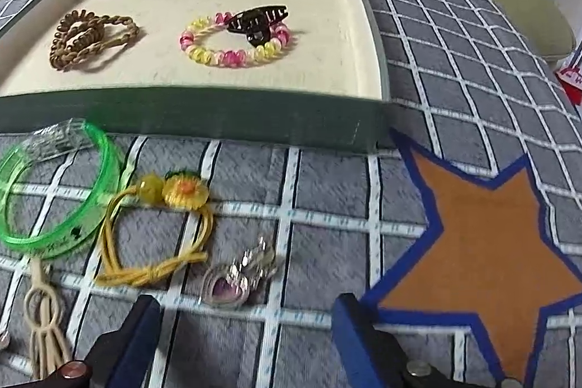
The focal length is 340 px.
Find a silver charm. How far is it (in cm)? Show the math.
Location: (227, 286)
Edges: (201, 301), (275, 255)
Span in pixels = sqrt((275 - 201)^2 + (301 - 255)^2) = 87 px
Actual span: about 3.4 cm
Depth = focal length * actual span / span in pixels = 340 * 3.4 / 87 = 13.3 cm
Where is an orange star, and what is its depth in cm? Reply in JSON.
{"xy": [484, 263], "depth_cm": 12.9}
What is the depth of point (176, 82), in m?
0.19
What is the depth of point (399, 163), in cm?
15.7
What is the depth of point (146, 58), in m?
0.20
